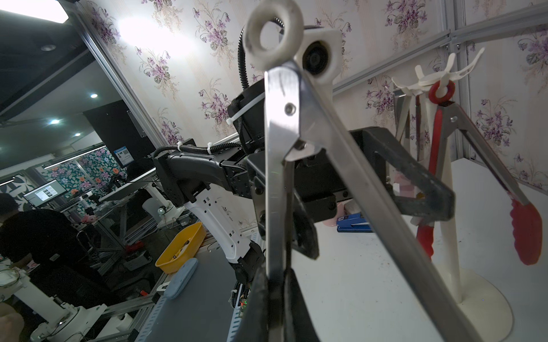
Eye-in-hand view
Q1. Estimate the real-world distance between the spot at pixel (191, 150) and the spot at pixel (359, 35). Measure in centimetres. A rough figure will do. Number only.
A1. 60

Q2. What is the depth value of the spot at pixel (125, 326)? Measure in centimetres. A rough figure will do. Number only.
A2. 70

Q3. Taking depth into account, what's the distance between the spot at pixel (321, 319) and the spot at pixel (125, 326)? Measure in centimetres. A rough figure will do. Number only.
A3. 74

